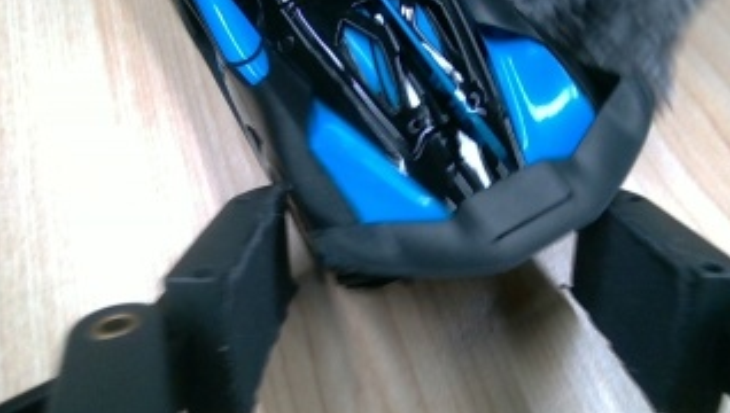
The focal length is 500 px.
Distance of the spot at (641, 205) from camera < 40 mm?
no
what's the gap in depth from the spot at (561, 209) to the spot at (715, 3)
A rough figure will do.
With the spot at (561, 209) set to zero depth, the spot at (715, 3) sits at 74 mm.
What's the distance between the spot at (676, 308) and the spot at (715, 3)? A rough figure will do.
Straight-line distance, the spot at (676, 308) to the spot at (715, 3): 134 mm.
